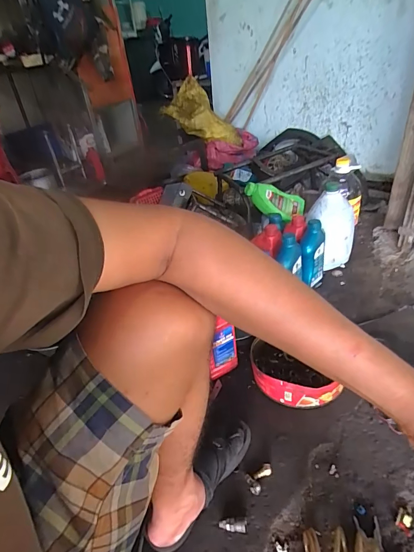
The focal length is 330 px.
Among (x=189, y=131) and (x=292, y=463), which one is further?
(x=189, y=131)

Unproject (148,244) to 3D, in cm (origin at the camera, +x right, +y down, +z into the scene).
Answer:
(-5.3, -2.9, 30.4)

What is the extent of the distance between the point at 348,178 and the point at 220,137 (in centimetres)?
77.0

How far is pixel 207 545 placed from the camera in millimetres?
609

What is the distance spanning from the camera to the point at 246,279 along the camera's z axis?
0.314 m

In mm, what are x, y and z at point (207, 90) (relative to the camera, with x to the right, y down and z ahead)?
(5, -1212, 2192)

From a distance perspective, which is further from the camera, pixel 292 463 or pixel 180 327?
pixel 292 463

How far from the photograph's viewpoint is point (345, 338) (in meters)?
0.291

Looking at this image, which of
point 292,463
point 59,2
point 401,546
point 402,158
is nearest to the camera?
point 401,546

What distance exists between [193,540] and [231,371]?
0.393 m

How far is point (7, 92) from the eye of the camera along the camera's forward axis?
7.538ft

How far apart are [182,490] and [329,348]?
38.2 centimetres

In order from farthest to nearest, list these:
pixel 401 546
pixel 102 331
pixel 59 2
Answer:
pixel 59 2
pixel 401 546
pixel 102 331

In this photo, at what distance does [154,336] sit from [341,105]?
1.788 metres

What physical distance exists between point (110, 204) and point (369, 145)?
5.899 feet

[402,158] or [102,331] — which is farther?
[402,158]

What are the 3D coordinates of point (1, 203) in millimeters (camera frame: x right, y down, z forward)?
(-135, -48, 220)

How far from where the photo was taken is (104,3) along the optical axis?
1.796 meters

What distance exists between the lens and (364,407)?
0.781 m

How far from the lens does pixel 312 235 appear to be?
1094 mm

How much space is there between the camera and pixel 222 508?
2.159 ft

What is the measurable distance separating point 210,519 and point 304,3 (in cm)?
194.6

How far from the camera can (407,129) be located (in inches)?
45.09
